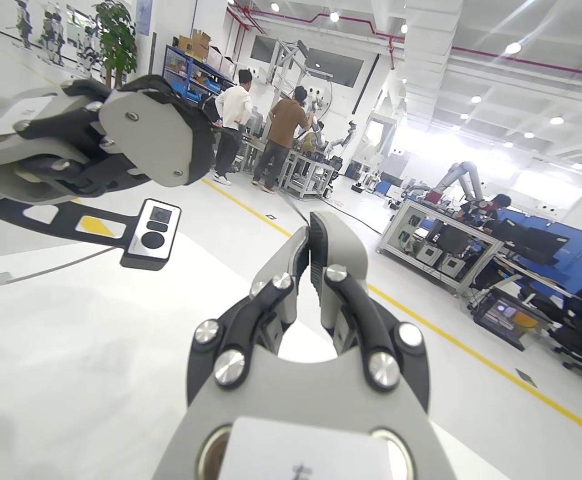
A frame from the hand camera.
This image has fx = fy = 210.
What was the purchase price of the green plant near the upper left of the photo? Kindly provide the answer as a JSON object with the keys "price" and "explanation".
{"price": null, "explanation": "The purchase price of the plant cannot be determined from the photo."}
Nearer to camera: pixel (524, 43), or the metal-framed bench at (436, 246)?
The metal-framed bench at (436, 246)
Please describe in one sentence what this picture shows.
The picture shows a tilted view of a bright laboratory or workshop, with a robotic gripper in the foreground and people, workbenches and equipment in the background.
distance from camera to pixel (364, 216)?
About 4.69 metres
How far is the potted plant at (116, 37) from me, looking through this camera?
About 3.49 metres
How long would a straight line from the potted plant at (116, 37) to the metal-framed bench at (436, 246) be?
About 6.31 metres
